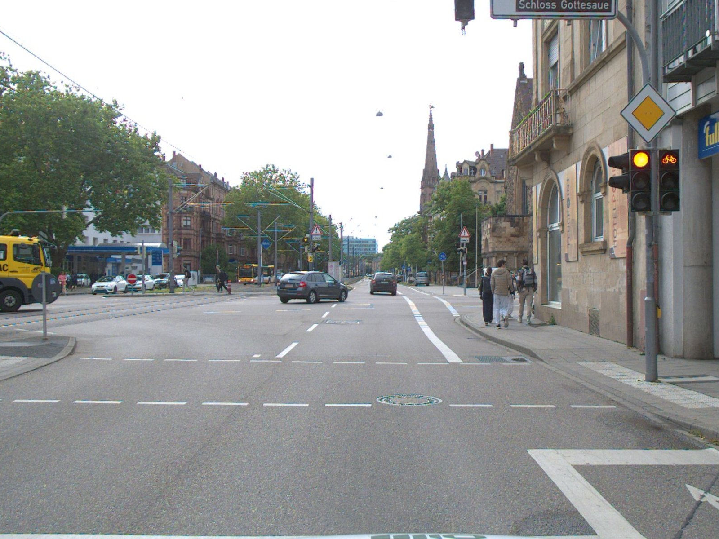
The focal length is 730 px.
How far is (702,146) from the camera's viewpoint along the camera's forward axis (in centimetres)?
1179

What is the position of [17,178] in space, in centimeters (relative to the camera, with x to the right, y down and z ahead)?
(-3104, -791, 6732)

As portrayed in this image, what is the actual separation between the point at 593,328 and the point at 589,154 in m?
3.72

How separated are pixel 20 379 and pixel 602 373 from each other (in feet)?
26.6

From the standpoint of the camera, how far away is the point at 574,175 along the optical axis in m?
17.3

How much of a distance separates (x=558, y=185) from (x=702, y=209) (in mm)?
7037

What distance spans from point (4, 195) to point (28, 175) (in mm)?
4029

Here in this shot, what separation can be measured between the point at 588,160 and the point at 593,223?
1.41 metres

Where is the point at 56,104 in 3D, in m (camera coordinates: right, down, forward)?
(-26.79, -13.95, 65.42)

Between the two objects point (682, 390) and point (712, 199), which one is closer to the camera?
point (682, 390)

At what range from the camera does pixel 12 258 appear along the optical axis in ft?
87.0

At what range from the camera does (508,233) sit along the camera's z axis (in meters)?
71.6

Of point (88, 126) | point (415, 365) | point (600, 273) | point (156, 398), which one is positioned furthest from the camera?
point (88, 126)

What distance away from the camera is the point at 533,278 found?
2034cm

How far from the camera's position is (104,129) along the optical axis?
72.2 meters

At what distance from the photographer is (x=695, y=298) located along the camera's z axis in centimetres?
1192

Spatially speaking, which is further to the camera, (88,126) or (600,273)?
(88,126)

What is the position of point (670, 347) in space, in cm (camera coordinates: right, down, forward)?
(535, 128, 1230)

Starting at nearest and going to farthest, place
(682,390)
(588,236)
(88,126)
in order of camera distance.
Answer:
(682,390) < (588,236) < (88,126)

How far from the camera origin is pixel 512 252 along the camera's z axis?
236 feet

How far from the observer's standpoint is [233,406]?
7960 mm

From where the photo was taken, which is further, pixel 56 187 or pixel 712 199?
pixel 56 187

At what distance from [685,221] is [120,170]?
67.0 meters
